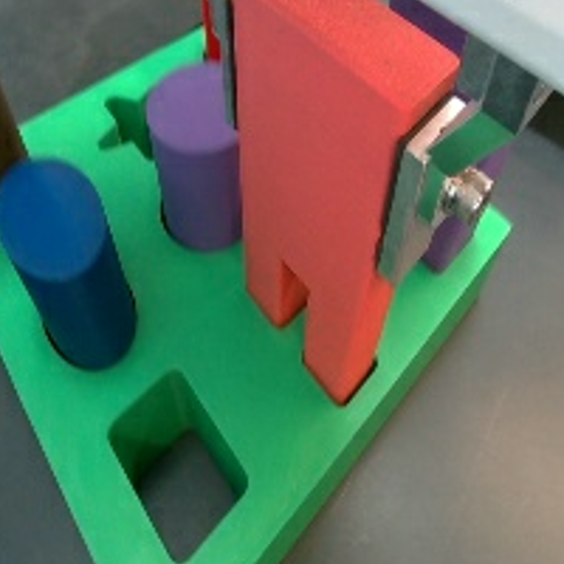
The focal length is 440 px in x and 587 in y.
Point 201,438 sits 0.221 meters from the camera.
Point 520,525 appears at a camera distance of 0.215 meters.
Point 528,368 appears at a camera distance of 0.255 meters.
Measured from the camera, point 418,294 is 0.215 meters away.
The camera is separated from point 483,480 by 0.225 meters.
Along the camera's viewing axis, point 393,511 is 0.217 meters out.
